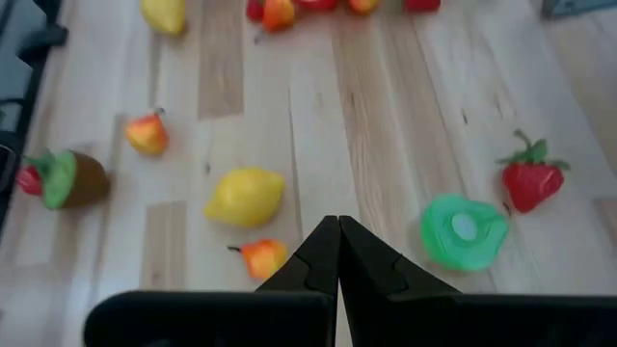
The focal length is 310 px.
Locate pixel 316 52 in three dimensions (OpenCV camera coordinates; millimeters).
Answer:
(7, -114, 293)

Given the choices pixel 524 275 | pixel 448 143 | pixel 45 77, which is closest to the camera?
pixel 524 275

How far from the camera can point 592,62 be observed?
24.4 cm

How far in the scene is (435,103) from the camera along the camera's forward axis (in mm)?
254

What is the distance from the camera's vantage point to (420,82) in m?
0.263

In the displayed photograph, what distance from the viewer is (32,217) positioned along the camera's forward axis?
0.926ft

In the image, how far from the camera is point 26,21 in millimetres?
384

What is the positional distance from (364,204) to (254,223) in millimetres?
83

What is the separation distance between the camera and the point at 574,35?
0.254 meters

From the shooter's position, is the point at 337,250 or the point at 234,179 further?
the point at 234,179

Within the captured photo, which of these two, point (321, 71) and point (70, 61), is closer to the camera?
point (321, 71)

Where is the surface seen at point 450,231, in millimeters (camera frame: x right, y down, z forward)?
(87, 35, 192)

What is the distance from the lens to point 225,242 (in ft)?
0.797

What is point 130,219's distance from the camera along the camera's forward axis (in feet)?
0.868

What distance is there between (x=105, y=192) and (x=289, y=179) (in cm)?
16.9

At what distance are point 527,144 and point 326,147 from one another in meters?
0.149

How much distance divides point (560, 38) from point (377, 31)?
149 millimetres

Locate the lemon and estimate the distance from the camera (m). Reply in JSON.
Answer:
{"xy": [245, 197], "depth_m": 0.216}

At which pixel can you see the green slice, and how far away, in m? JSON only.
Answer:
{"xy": [464, 229], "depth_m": 0.195}
